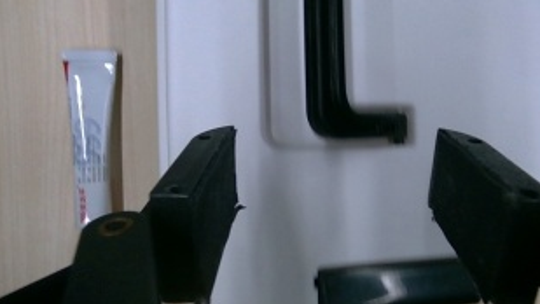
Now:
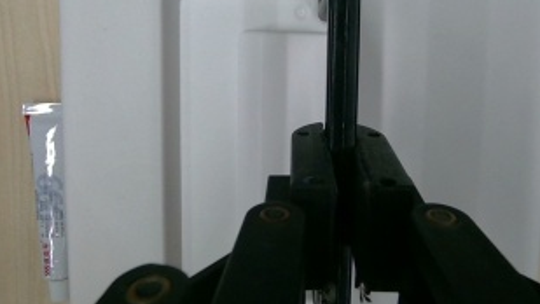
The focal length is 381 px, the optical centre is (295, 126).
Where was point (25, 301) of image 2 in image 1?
[53, 260]
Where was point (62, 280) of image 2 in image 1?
hidden
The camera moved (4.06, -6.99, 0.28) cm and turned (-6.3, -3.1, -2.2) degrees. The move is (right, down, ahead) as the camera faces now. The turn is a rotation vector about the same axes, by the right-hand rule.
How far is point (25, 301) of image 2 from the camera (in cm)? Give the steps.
Same point in image 1: (53, 260)
Lens distortion: small
Corrected for the turn = (53, 260) rotated by (6.3, 3.1, 2.2) degrees = (84, 203)
Shift in y = 203 − 301 = -98 px
Pixels from centre = 203 − 126 = 77 px
Depth = (focal length × move down − pixels from centre × move ahead) / shift = (381 × (-6.99) − 77 × 0.28) / (-98) = (-2663.19 − 21.56) / (-98) = -2684.75 / (-98) = 27.4 cm
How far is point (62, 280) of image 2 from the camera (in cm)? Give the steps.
Same point in image 1: hidden, so can't triangulate
Depth ≈ 26.4 cm
